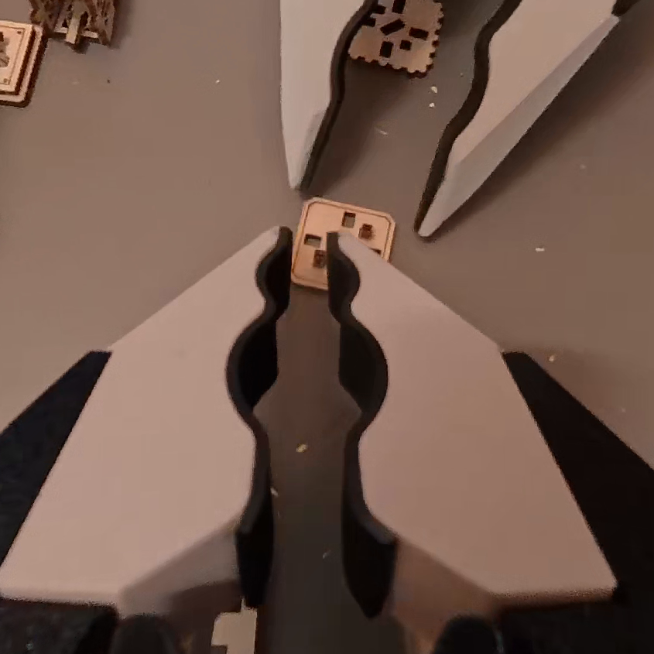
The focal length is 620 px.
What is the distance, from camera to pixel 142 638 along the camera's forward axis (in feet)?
0.20

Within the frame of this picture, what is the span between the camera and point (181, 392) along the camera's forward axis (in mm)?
89

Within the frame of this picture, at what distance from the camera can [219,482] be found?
0.08m

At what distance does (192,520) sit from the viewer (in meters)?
0.07

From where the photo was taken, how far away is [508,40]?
0.14 meters

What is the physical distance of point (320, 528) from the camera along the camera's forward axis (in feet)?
0.50

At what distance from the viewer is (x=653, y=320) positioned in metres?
0.17

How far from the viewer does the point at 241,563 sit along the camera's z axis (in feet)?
0.24
